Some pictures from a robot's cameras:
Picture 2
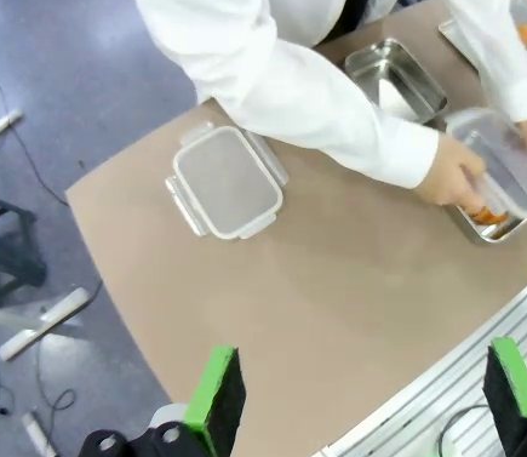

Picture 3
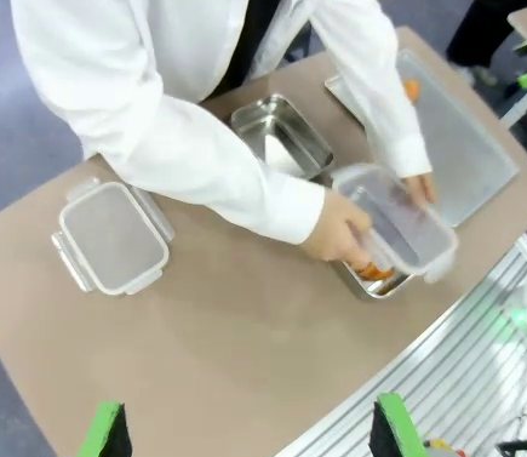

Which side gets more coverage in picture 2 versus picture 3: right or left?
left

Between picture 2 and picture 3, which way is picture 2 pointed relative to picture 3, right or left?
left

